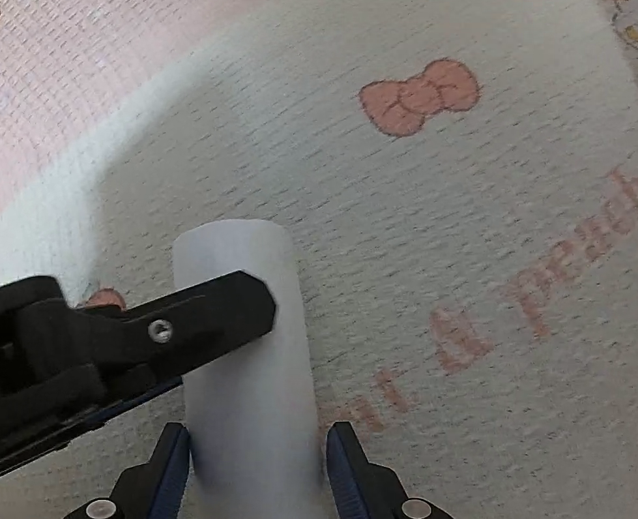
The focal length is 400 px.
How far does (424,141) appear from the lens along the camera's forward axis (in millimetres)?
165

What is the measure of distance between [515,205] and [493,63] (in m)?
0.077

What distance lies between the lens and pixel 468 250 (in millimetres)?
147

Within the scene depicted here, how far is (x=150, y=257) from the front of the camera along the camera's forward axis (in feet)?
0.605

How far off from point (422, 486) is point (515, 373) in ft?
0.173

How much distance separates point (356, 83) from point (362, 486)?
17.0 centimetres

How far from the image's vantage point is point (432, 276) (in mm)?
148

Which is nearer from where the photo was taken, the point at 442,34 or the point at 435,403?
the point at 435,403

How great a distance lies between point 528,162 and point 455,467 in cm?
12.3

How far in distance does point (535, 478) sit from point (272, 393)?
0.341 feet

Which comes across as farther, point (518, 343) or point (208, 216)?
point (208, 216)

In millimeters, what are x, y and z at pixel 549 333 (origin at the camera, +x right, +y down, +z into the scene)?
(87, 23, 130)

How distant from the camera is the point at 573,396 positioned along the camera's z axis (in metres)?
0.121

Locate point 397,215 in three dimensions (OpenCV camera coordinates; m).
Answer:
(0.032, -0.018, 0.159)

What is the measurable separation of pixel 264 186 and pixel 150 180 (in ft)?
0.230

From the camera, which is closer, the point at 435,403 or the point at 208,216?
the point at 435,403

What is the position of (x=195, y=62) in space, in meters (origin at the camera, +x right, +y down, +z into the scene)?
(-0.071, -0.127, 0.223)

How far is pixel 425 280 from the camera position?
0.149 metres

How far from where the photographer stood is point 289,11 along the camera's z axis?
0.700ft

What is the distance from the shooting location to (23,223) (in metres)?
0.229

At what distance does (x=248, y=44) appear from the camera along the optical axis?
0.700 ft
